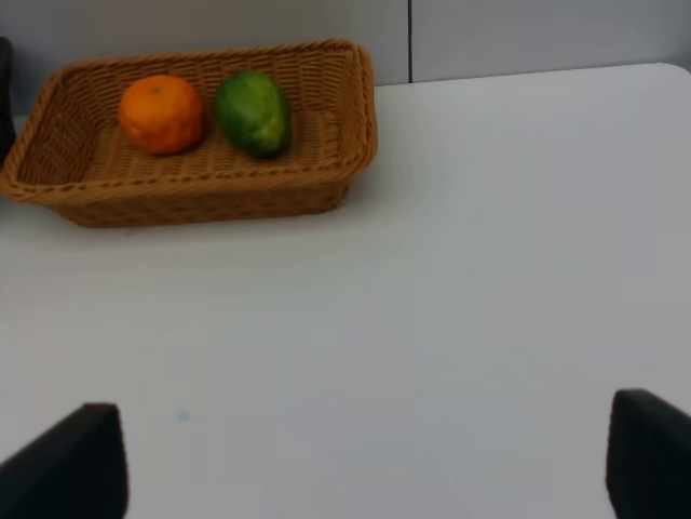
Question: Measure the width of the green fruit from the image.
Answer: 6.3 cm.

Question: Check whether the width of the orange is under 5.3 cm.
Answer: Nope.

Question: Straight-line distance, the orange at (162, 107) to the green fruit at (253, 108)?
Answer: 8.3 cm.

